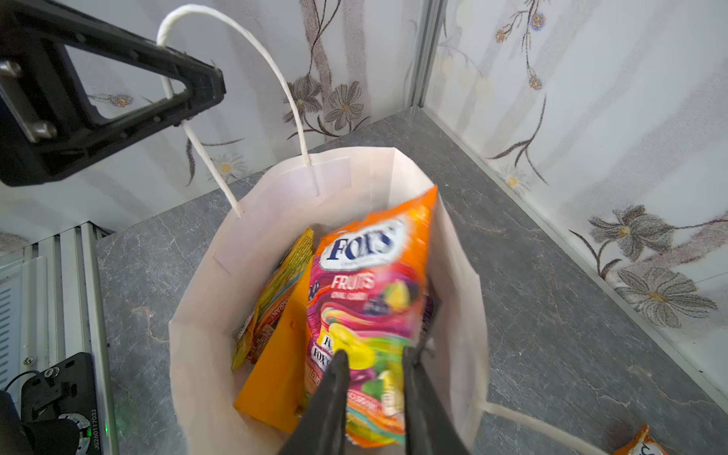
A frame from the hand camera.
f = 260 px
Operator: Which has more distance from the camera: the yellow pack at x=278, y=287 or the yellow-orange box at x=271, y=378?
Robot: The yellow pack is further away.
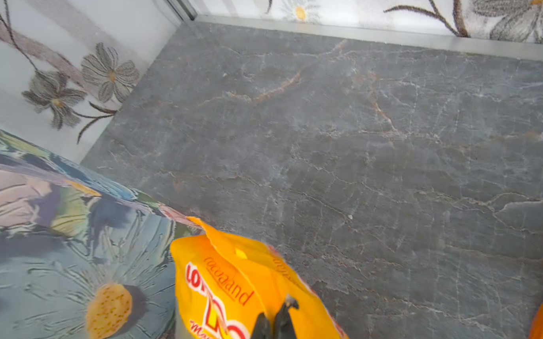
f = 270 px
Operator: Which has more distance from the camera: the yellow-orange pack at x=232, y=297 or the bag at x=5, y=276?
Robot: The bag is further away.
